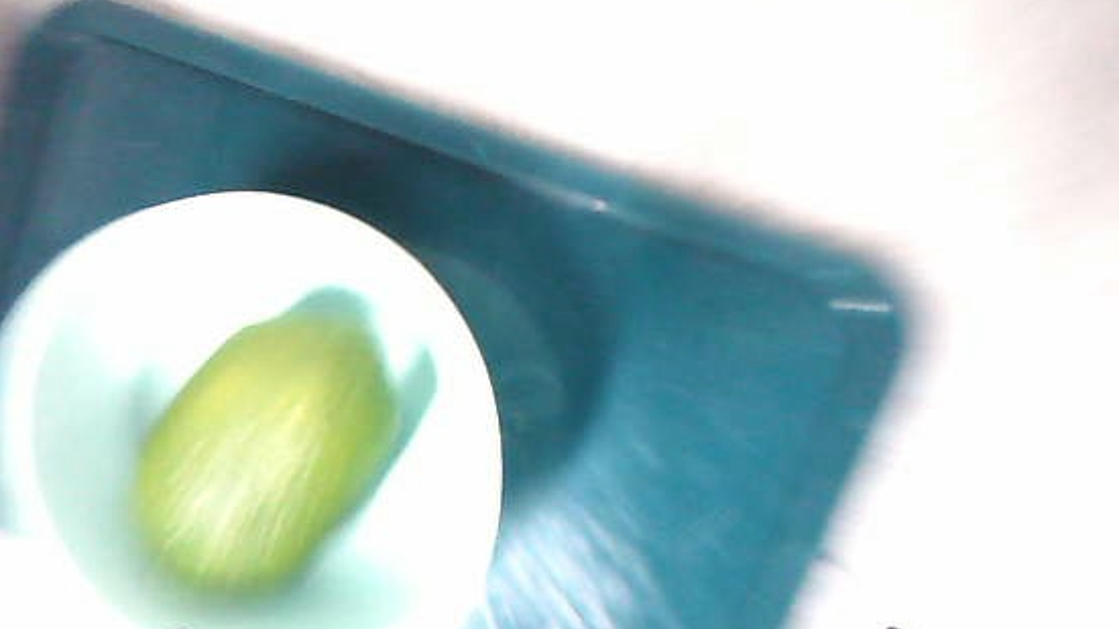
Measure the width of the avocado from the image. 4.8 cm
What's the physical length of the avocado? 7.9 cm
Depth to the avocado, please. 21.2 cm
